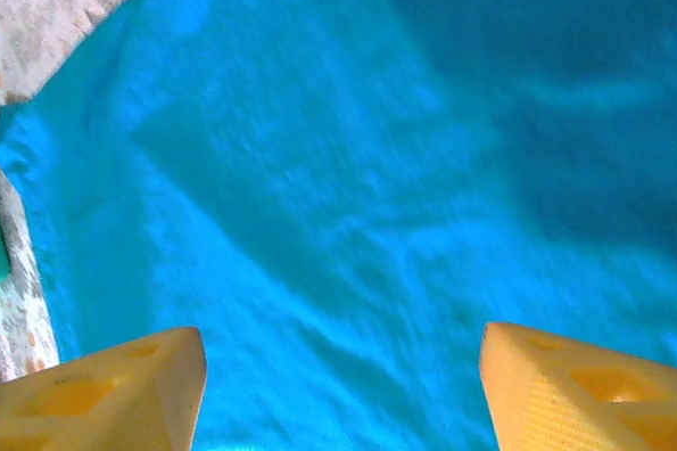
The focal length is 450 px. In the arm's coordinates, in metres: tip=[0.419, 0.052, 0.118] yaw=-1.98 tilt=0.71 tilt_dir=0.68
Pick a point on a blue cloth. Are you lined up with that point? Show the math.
Blue cloth: pixel (371, 131)
Going straight down, the gripper lands at: (496, 239)
Error right in the picture ~ -0.056 m
Error up in the picture ~ 0.041 m
Picture right, in the arm's axes = (cos(yaw), sin(yaw)) = (cos(-1.98), sin(-1.98)) = (-0.398, -0.917)
Picture up, in the arm's axes = (-sin(yaw), cos(yaw)) = (0.917, -0.398)
Move = error right * picture right + error up * picture up = -0.056 * (-0.398, -0.917) + 0.041 * (0.917, -0.398) = (0.060, 0.035) m
Target = tip + move = (0.419, 0.052) + (0.060, 0.035) = (0.479, 0.087) m
Distance to move = sqrt(0.060**2 + 0.035**2) = 0.069 m
Lined up (within 0.02 m)? 0.069 >= 0.02, so no
